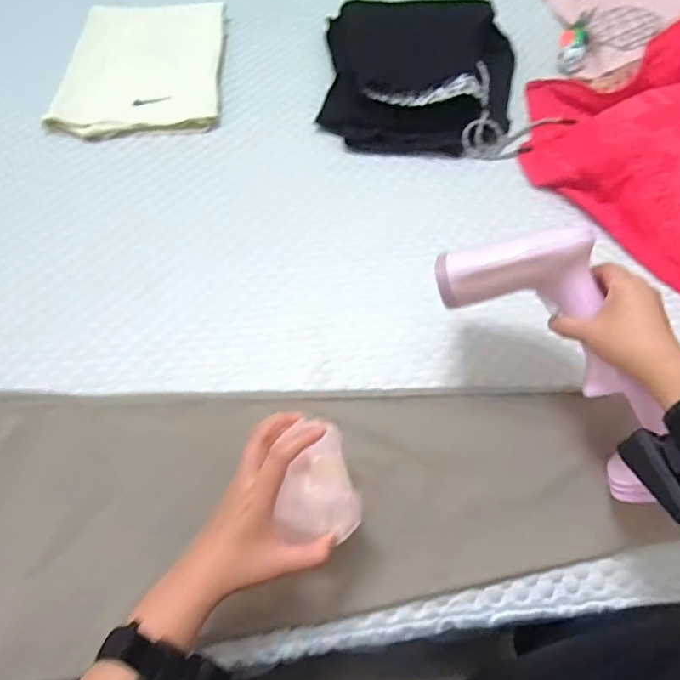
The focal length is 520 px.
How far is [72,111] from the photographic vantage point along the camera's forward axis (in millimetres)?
790

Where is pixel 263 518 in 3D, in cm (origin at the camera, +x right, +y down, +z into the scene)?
(-5.6, 13.1, 38.4)

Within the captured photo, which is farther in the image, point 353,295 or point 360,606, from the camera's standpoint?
point 353,295

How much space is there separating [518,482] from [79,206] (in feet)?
2.107

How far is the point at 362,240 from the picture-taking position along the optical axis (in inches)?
26.44

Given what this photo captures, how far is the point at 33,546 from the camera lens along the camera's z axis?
465 millimetres

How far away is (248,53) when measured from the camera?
87.4 centimetres

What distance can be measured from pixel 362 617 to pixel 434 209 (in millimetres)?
490

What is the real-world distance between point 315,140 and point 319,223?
157 millimetres

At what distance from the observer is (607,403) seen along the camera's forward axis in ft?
1.693

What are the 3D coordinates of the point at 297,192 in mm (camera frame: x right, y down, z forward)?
(-57, -198, 706)

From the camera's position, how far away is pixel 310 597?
17.98 inches

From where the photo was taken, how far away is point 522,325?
1.947ft

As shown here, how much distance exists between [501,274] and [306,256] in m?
0.278

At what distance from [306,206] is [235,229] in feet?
0.324

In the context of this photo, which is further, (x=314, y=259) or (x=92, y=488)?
(x=314, y=259)

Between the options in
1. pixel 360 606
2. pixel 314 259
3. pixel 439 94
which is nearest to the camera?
pixel 360 606

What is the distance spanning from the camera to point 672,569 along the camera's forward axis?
47.5 centimetres

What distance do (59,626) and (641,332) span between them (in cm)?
54.1

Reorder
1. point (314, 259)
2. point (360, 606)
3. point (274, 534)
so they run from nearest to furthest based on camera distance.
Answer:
1. point (274, 534)
2. point (360, 606)
3. point (314, 259)

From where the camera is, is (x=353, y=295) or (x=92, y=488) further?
(x=353, y=295)

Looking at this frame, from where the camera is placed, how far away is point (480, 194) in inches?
27.82

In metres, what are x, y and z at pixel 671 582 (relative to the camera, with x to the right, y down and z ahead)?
(0.299, 0.219, 0.471)
